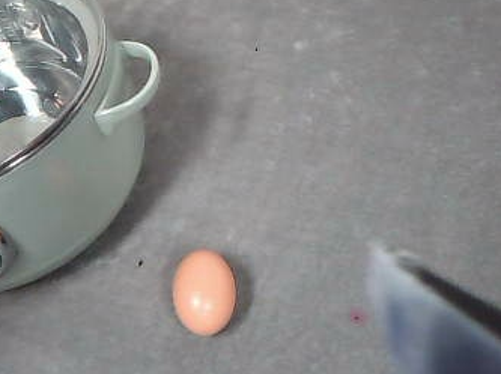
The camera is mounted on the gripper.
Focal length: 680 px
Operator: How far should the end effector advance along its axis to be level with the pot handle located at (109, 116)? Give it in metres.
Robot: ~0.305 m
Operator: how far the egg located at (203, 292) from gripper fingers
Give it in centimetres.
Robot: ~31.8 cm
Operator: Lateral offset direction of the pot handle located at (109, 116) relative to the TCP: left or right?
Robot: left
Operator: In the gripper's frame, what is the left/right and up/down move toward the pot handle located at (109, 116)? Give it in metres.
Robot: left 0.039 m, down 0.079 m
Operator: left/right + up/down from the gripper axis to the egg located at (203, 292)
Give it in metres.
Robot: right 0.023 m, down 0.184 m
